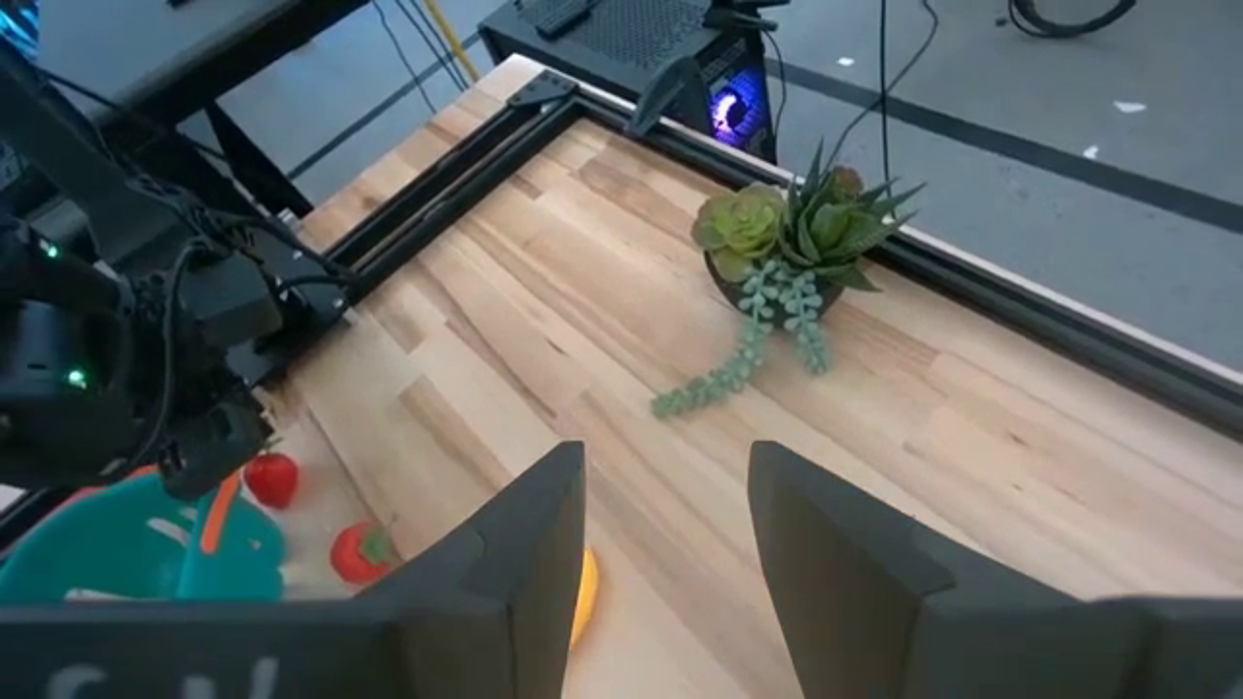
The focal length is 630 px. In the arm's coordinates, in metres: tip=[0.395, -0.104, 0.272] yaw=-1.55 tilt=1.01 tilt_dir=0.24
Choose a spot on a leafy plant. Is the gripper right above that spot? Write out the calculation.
Leafy plant: at (740, 214)
Where the gripper would land: (814, 684)
Offset right in the picture ~ 0.007 m (measured parallel to the ground, though from here the point appears left of the landing spot)
Offset up in the picture ~ 0.267 m
Picture right, in the arm's axes = (cos(yaw), sin(yaw)) = (cos(-1.55), sin(-1.55)) = (0.021, -1.000)
Picture up, in the arm's axes = (-sin(yaw), cos(yaw)) = (1.000, 0.021)
Move = offset right * picture right + offset up * picture up = 0.007 * (0.021, -1.000) + 0.267 * (1.000, 0.021) = (0.267, -0.001) m
New position = tip + move = (0.395, -0.104) + (0.267, -0.001) = (0.662, -0.105) m
Distance to move = sqrt(0.267**2 + (-0.001)**2) = 0.267 m
Lined up (within 0.02 m)? 0.267 >= 0.02, so no
